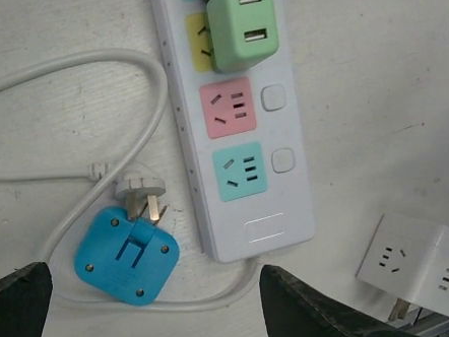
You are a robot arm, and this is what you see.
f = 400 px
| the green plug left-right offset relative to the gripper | 0.042m to the right. |
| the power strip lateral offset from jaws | 0.050m to the right. |
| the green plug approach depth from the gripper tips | 0.130m. |
